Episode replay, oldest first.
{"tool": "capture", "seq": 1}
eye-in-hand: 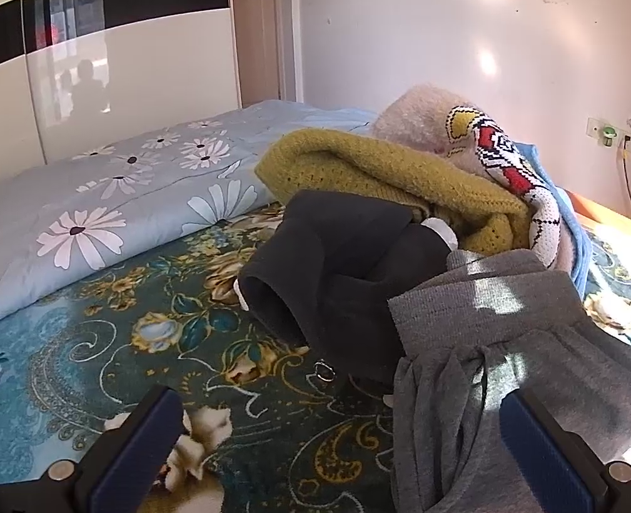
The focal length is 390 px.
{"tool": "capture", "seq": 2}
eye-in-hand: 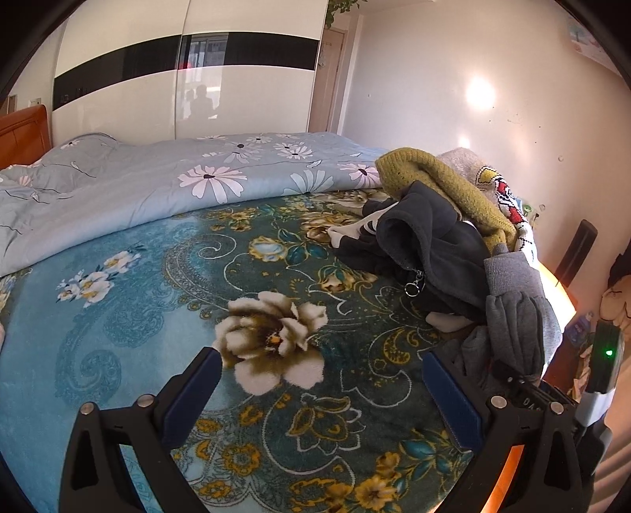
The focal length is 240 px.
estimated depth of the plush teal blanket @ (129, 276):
35 centimeters.
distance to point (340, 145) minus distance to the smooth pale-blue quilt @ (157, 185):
60 centimeters.
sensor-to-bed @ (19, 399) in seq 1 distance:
36 centimeters.
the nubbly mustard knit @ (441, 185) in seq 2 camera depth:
33 centimeters.
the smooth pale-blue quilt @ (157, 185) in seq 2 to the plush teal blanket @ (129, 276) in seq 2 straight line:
31 centimeters.
